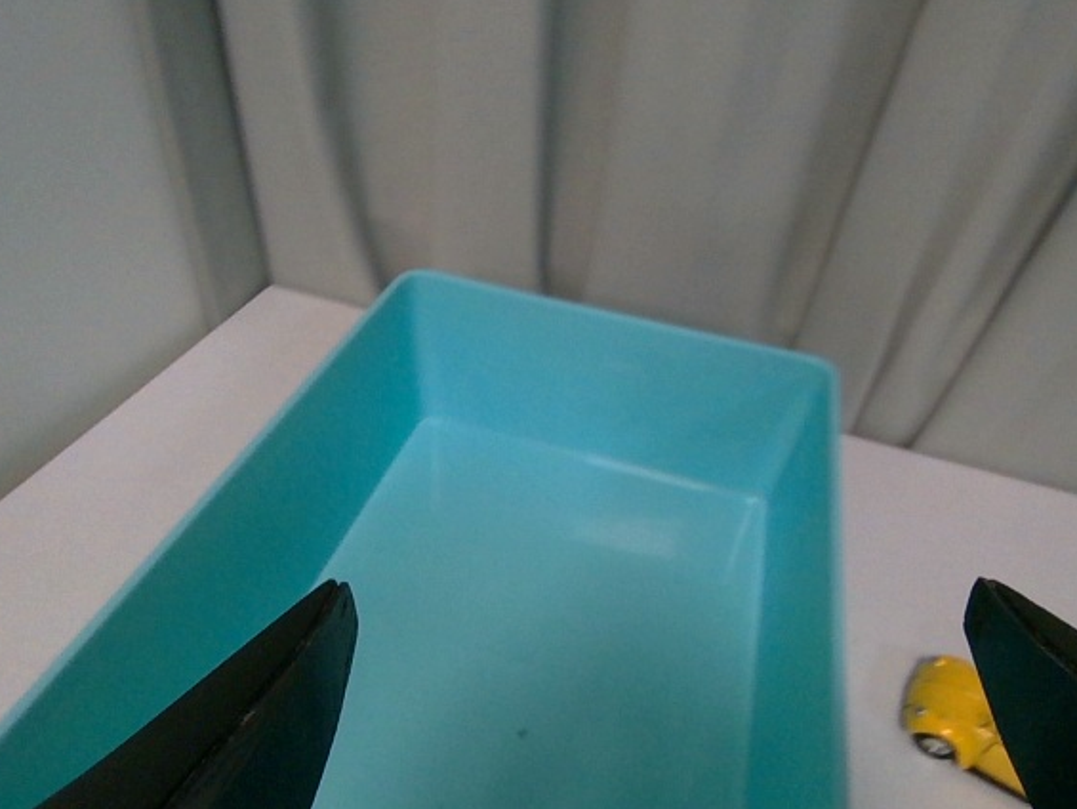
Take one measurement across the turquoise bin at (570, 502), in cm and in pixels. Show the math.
True size ≈ 24.1 cm
Opposite edges: (138, 573), (837, 573)
Size in the image = 837 - 138 = 699 px
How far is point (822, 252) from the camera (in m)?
0.437
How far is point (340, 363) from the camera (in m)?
0.360
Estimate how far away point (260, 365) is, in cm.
51.1
